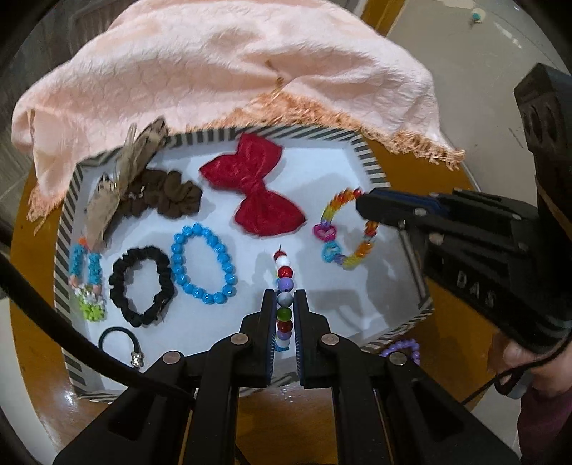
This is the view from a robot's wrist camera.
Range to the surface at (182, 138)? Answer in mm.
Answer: roughly 183 millimeters
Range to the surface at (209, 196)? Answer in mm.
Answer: roughly 198 millimeters
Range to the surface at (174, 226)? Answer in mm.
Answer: roughly 180 millimeters
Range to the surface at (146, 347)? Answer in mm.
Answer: roughly 137 millimeters
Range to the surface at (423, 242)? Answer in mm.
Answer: roughly 86 millimeters
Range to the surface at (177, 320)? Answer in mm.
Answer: roughly 153 millimeters
